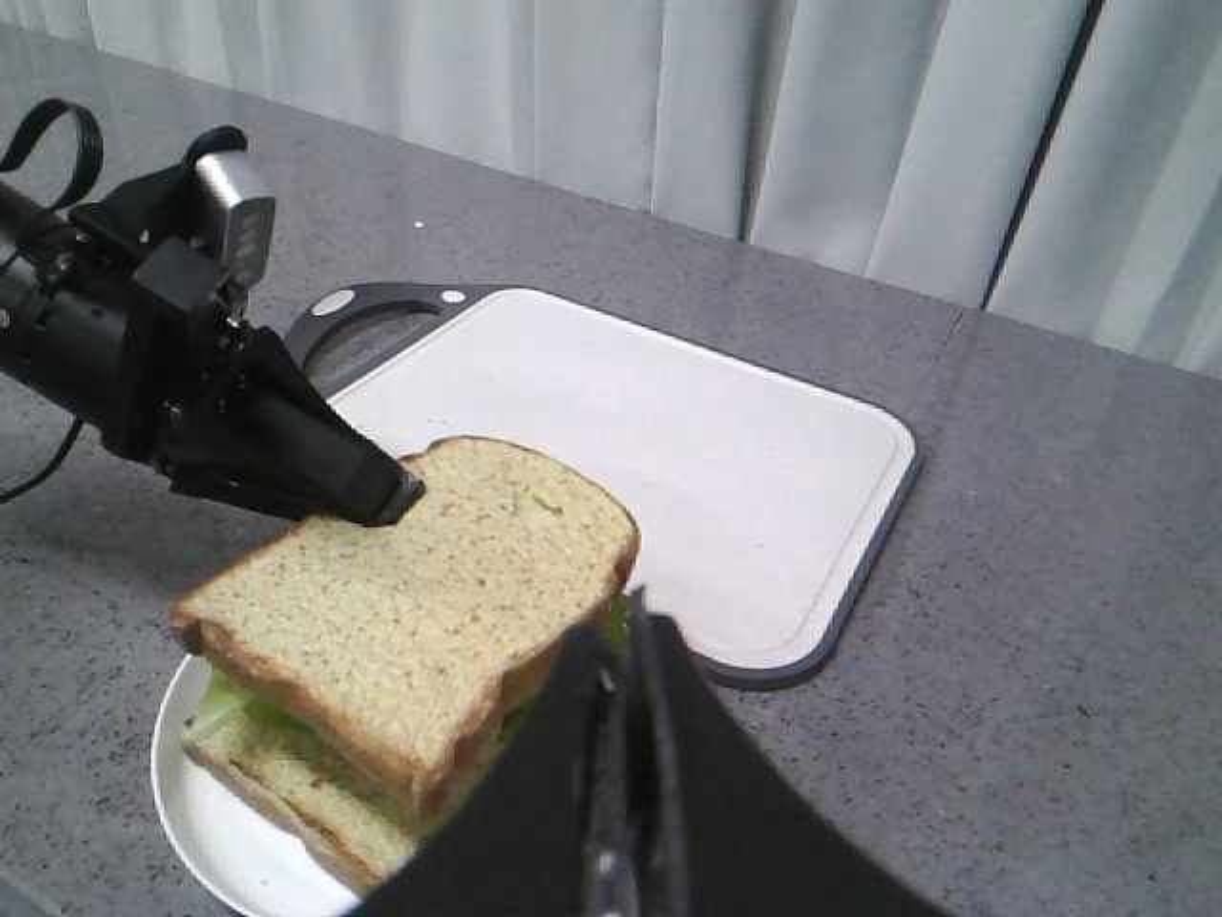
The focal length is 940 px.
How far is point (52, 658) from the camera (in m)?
0.39
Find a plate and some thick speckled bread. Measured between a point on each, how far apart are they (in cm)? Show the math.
Plate: pixel (252, 864), depth ≈ 32.0 cm
Thick speckled bread: pixel (401, 635), depth ≈ 30.8 cm
Gap across the image ≈ 9.5 cm
Depth gap = 32.0 − 30.8 = 1.2 cm
Distance = √(gap across the image² + depth gap²) = √(9.5² + 1.2²) = 9.6 cm
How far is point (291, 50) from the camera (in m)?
0.90
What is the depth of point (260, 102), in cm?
93.3
